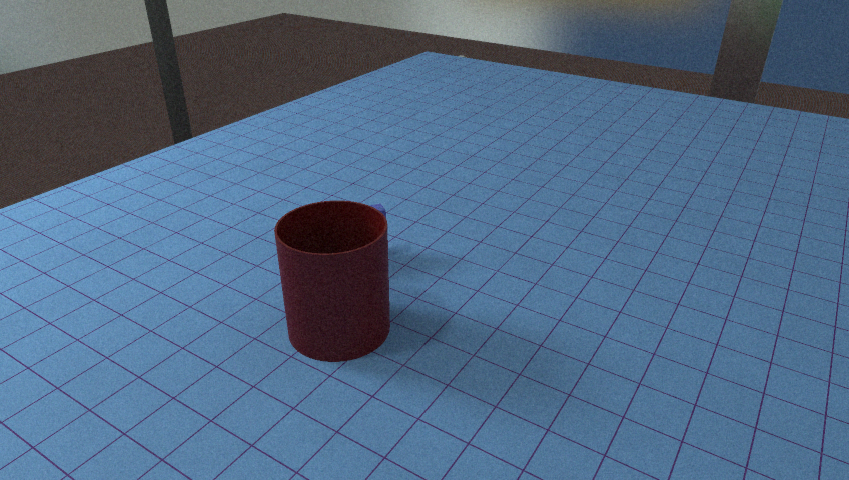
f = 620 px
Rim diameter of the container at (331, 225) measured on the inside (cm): 7
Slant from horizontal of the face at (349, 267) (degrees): 90
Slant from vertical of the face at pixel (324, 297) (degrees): 0
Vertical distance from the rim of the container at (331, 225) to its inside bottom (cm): 8
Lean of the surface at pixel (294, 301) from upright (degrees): 0
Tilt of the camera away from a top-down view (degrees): 60
